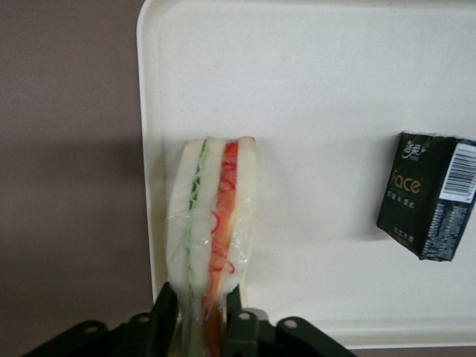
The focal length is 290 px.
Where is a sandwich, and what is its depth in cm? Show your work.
Pixel: (210, 224)
Edges: (167, 245), (251, 248)
Size in the image = √((251 − 167)² + (248 − 245)²) = 84 px
Actual size ≈ 4.3 cm
Depth = focal length × actual size ÷ size in the image = 290 × 4.3 ÷ 84 = 14.8 cm
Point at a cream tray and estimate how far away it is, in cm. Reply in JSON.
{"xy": [320, 89], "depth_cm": 19.9}
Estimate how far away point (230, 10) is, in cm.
18.6
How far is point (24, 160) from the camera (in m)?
0.203
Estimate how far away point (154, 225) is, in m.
0.216
